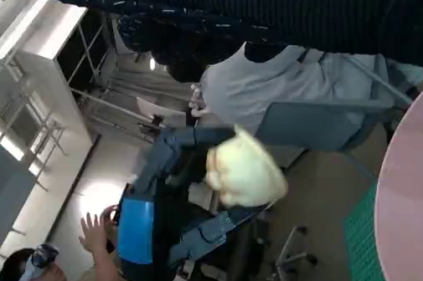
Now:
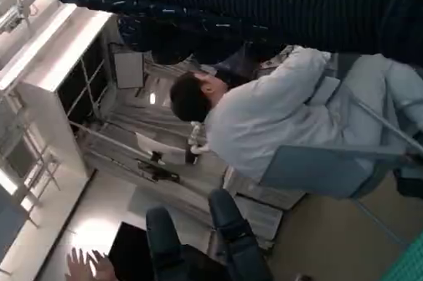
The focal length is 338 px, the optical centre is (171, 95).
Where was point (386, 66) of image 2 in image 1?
hidden
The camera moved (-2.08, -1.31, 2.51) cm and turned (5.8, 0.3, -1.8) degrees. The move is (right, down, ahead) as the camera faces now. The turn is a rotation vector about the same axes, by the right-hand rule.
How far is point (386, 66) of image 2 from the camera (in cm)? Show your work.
Match in image 1: hidden, so can't triangulate
Estimated depth ≈ 101.9 cm
